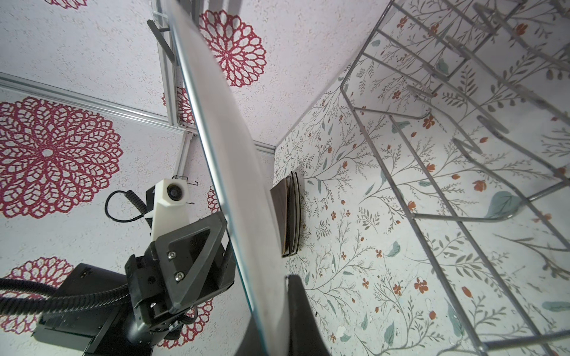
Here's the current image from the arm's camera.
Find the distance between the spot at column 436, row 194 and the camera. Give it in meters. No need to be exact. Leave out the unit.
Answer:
0.25
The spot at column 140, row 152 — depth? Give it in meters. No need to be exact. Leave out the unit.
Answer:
0.73
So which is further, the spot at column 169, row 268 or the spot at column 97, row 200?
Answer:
spot at column 97, row 200
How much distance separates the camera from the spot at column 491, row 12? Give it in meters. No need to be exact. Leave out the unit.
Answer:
0.23
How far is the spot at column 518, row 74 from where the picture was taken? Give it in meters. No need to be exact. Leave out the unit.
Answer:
0.20
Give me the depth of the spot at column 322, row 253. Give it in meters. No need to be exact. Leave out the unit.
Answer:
0.44
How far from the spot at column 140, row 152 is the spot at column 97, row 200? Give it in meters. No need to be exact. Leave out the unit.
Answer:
0.19
